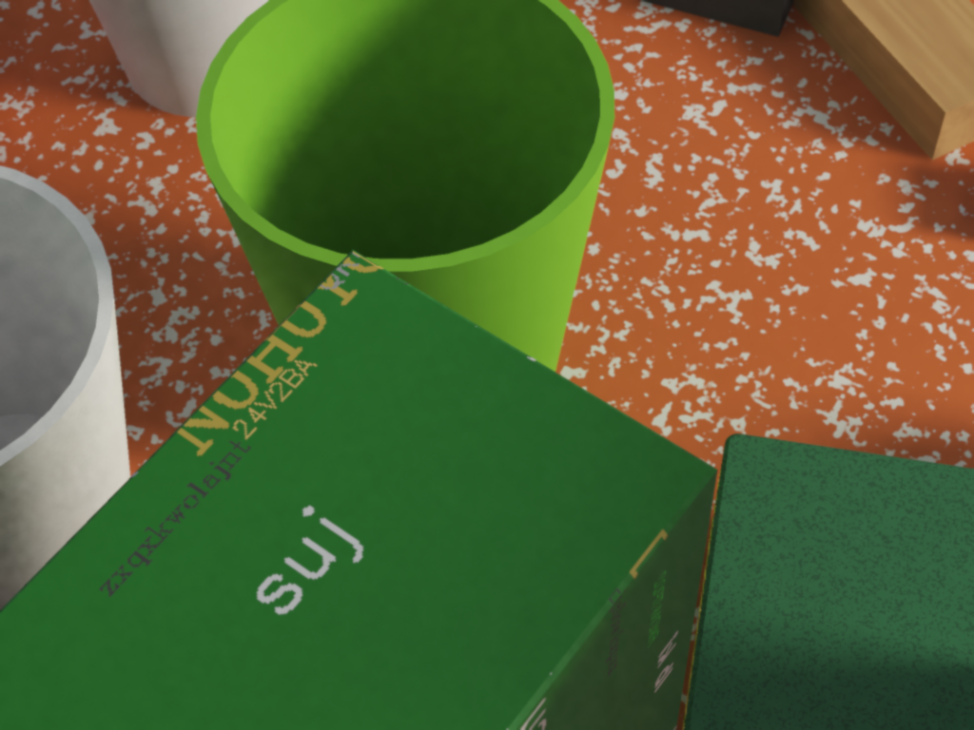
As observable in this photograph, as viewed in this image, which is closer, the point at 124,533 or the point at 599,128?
the point at 124,533

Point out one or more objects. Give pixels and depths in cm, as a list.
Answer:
- cup [415, 151]: 42.2 cm

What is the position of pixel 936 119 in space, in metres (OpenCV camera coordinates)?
(0.122, -0.067, 0.469)

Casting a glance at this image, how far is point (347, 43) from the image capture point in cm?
39.3

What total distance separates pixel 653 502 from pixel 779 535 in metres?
0.136

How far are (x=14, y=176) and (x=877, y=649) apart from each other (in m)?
0.209

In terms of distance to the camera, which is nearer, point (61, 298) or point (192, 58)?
point (61, 298)

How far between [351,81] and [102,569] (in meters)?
0.188

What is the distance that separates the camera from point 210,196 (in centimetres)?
48.1

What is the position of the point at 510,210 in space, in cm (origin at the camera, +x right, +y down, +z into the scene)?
(0.6, -3.8, 42.6)

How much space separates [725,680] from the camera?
1.160 ft

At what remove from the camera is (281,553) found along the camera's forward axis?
9.46 inches

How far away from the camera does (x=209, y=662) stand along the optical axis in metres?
0.231

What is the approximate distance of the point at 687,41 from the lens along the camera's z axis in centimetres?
50.8

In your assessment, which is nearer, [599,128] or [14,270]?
[599,128]

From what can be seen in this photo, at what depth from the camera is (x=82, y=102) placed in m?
0.502

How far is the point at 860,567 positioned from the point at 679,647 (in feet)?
0.295

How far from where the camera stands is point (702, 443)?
1.417ft
